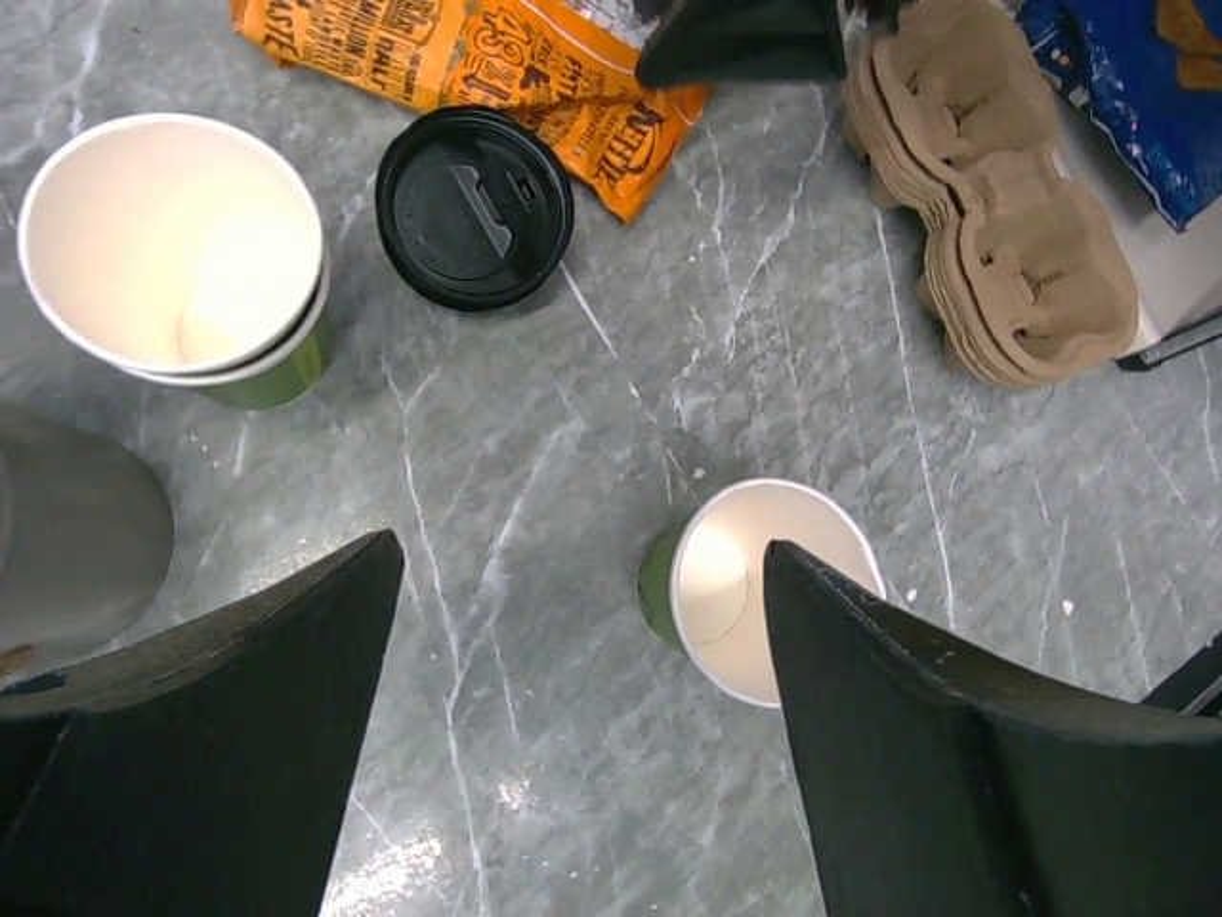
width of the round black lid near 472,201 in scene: 9.3 centimeters
